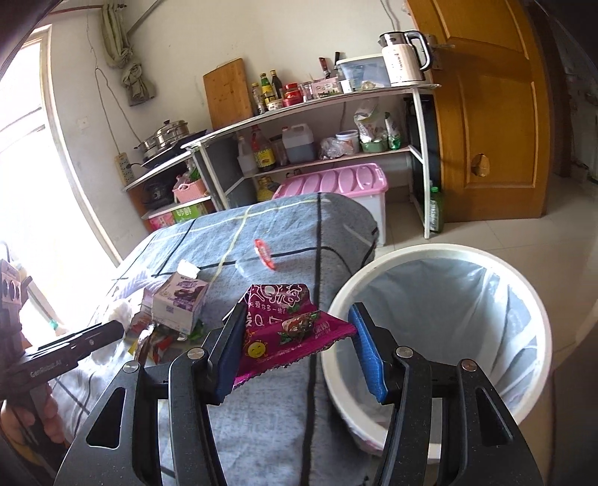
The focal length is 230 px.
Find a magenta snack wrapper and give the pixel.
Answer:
(287, 332)

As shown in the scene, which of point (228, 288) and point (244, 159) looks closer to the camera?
point (228, 288)

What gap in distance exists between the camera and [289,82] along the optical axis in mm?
1056

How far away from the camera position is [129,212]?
1230mm

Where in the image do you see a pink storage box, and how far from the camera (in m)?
(336, 182), 1.027 m

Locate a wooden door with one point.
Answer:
(496, 112)

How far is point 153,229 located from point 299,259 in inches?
59.04

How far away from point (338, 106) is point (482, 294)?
49.54 inches

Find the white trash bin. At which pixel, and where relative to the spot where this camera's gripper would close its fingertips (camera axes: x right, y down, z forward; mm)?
[441, 254], offset (181, -34, 120)

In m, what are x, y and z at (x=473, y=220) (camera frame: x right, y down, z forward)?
(0.970, -0.176, 0.986)

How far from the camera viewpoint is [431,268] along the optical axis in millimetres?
259

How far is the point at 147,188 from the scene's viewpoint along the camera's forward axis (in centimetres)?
127.4

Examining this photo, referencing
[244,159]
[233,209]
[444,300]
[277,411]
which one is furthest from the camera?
[244,159]

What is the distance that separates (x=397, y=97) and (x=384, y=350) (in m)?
1.367

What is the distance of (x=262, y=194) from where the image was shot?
137.9 centimetres

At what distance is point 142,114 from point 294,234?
1.771 meters

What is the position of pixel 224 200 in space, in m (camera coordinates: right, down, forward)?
(-0.380, -0.271, 1.144)

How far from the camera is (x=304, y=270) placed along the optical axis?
29.0 cm

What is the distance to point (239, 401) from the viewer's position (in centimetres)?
17.0

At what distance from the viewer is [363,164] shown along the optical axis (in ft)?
3.763

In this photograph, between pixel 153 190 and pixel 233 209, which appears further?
pixel 153 190
